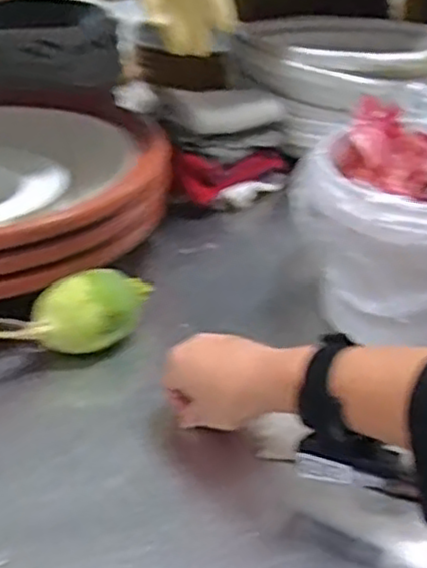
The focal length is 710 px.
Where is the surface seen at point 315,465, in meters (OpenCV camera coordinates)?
(0.071, 0.126, 0.484)

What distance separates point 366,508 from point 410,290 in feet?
0.628

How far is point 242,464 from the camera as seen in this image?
54.2 centimetres

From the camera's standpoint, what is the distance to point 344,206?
23.13 inches

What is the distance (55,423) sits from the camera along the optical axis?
58.7cm

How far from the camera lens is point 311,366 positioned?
452 mm

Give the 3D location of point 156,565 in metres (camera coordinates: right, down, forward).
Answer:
(-0.036, 0.185, 0.466)

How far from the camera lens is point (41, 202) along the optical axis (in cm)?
70.1

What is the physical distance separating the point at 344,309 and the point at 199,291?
173 mm

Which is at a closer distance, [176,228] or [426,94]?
[426,94]

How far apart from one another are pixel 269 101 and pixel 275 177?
10.0cm

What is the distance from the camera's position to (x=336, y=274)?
629mm

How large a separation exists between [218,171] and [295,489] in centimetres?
45.7

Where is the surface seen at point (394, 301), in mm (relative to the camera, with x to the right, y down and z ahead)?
(158, 15, 608)

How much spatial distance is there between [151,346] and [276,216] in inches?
10.79

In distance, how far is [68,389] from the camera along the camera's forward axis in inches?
24.77

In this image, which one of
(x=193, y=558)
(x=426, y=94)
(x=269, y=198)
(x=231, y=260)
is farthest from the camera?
(x=269, y=198)

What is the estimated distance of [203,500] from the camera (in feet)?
1.691

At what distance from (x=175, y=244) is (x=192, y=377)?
337 millimetres

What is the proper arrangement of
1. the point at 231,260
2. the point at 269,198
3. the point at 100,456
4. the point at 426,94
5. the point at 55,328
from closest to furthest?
1. the point at 100,456
2. the point at 55,328
3. the point at 426,94
4. the point at 231,260
5. the point at 269,198

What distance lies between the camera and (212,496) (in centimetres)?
51.9

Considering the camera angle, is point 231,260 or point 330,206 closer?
point 330,206

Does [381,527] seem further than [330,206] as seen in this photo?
No
